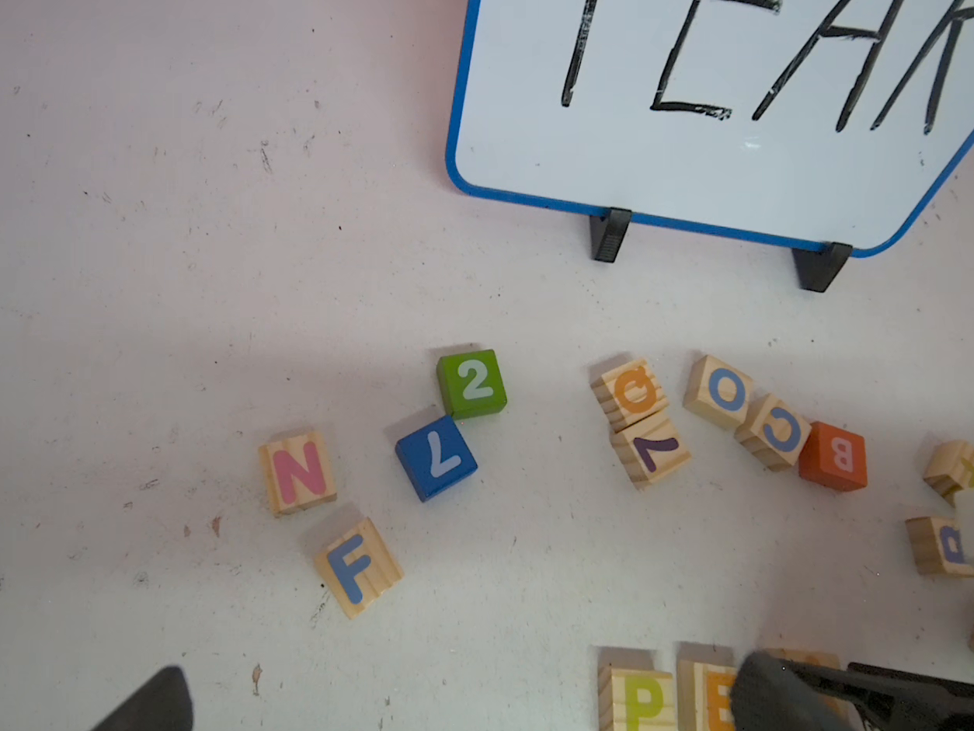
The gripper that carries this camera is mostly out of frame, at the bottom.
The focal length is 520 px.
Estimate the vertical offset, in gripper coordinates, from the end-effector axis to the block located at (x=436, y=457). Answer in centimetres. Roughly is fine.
5 cm down
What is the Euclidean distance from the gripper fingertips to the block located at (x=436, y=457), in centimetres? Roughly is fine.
~16 cm
